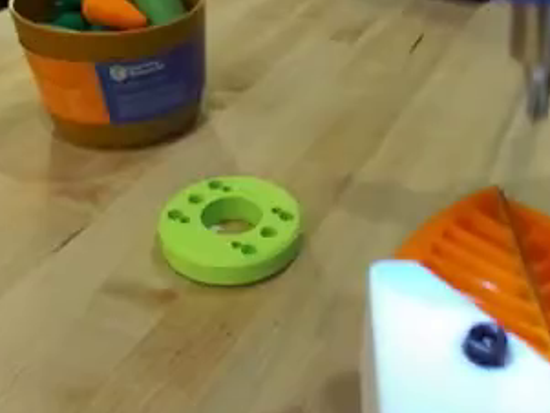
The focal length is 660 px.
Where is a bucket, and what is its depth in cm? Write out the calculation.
Location: (117, 77)
Opposite edges: (26, 57), (203, 57)
Size in pixels = 203 - 26 = 177 px
Actual size ≈ 12.2 cm
Depth = focal length * actual size / size in pixels = 660 * 12.2 / 177 = 45.5 cm
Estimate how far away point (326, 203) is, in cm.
46.5
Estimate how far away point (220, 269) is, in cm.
38.4
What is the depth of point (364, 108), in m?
0.575
